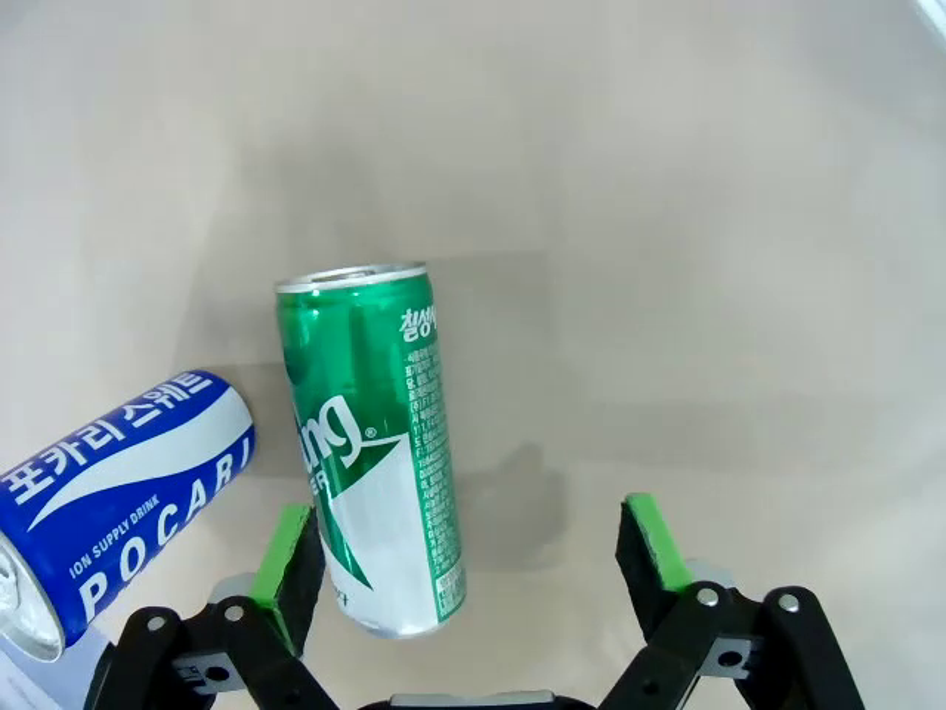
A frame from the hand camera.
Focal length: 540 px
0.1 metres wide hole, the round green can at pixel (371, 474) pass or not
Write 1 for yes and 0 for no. 1
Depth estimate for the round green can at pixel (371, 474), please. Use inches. The depth is 6.3 inches.
